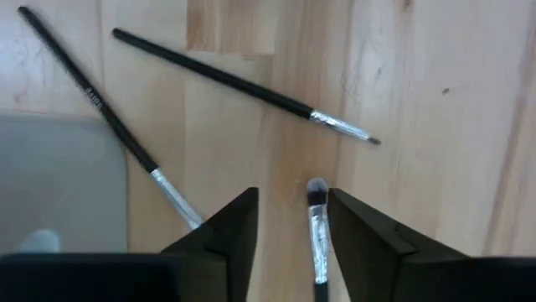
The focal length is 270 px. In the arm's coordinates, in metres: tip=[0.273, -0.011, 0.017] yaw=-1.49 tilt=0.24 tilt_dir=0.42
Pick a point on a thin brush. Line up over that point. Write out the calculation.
Thin brush: at (316, 226)
Where the gripper would land: (294, 181)
Gap right in the picture ≈ 0.012 m
Gap up in the picture ≈ -0.024 m
Picture right, in the arm's axes = (cos(yaw), sin(yaw)) = (cos(-1.49), sin(-1.49)) = (0.081, -0.997)
Picture up, in the arm's axes = (-sin(yaw), cos(yaw)) = (0.997, 0.081)
Move = gap right * picture right + gap up * picture up = 0.012 * (0.081, -0.997) + (-0.024) * (0.997, 0.081) = (-0.023, -0.014) m
New position = tip + move = (0.273, -0.011) + (-0.023, -0.014) = (0.250, -0.025) m
Length of the move = sqrt((-0.023)^2 + (-0.014)^2) = 0.027 m
Lined up before the move (within 0.02 m)? 0.027 >= 0.02, so no
